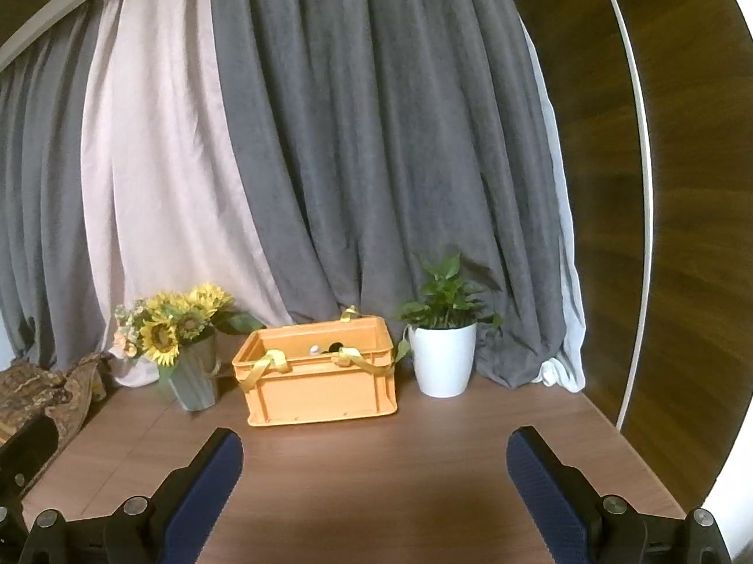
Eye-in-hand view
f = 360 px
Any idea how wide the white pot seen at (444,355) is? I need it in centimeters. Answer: 11.5 cm.
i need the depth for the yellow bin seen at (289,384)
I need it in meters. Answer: 0.613 m.
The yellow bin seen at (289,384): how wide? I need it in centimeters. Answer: 27.4 cm.
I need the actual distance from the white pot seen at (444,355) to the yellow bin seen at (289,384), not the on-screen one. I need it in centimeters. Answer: 28.5 cm.
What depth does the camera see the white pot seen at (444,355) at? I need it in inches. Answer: 25.5 in.
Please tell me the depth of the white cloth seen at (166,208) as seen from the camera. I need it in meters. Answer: 0.688 m.
